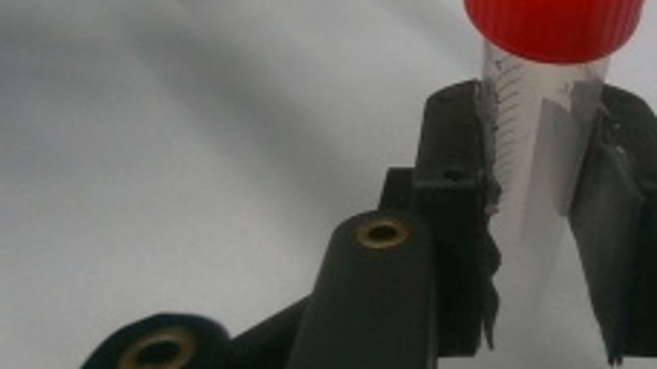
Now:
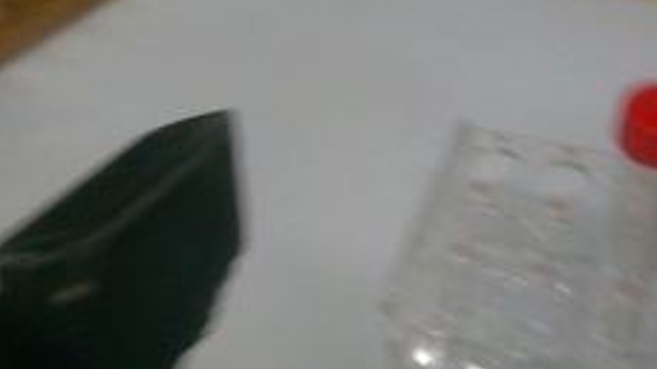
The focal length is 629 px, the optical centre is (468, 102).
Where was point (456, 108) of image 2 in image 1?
out of view
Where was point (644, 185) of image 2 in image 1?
out of view
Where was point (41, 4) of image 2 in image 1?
out of view
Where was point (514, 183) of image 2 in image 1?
out of view
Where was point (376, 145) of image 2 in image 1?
out of view
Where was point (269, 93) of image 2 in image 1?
out of view
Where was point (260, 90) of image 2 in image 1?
out of view
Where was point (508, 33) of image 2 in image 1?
out of view
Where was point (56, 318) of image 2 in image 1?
on the gripper
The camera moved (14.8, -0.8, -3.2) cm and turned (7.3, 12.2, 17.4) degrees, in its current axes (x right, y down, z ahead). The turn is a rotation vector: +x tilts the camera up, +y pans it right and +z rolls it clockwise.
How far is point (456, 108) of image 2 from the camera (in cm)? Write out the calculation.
Same point in image 1: out of view, so can't triangulate
Estimated depth: about 33.7 cm
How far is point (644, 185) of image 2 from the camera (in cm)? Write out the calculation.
Same point in image 1: out of view, so can't triangulate
Estimated depth: about 15.3 cm
